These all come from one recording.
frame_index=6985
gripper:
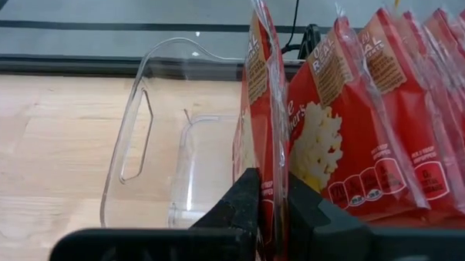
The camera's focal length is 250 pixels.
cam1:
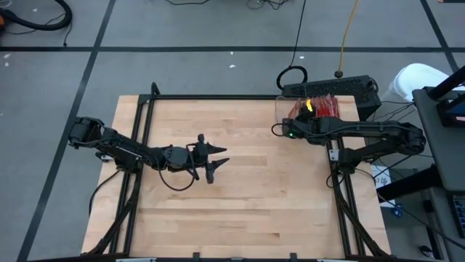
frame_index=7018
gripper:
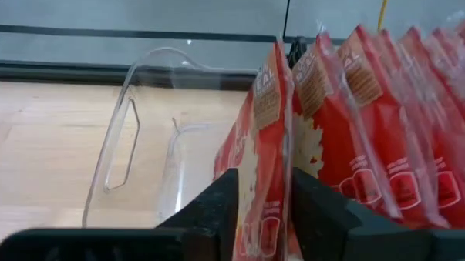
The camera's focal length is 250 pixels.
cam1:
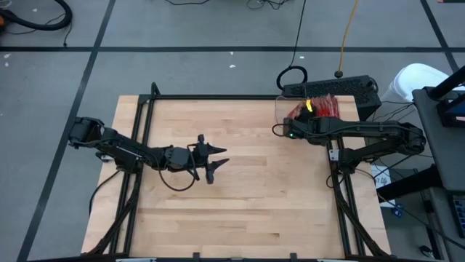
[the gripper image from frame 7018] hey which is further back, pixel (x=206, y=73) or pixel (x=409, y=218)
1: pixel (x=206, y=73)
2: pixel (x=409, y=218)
1: pixel (x=206, y=73)
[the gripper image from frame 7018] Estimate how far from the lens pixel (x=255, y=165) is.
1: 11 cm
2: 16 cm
1: 11 cm
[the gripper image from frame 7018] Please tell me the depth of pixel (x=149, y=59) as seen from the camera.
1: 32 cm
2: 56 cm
1: 32 cm
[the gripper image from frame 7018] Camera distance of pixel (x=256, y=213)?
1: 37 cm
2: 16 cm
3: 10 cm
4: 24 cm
3: 10 cm
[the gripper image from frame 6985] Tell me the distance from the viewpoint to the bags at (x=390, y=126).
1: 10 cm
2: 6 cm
1: 10 cm
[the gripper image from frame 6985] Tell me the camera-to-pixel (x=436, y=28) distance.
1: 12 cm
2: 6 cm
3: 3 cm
1: 12 cm
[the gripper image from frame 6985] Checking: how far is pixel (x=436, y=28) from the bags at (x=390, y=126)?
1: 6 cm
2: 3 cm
1: 6 cm
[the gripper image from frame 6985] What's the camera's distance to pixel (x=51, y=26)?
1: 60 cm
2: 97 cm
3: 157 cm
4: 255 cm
3: 157 cm
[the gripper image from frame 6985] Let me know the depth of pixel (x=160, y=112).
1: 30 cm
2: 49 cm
1: 30 cm
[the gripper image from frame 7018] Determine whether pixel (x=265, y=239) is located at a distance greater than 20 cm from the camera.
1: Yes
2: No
2: No
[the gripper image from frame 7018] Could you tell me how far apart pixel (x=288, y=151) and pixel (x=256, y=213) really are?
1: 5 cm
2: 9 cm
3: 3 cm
3: 3 cm
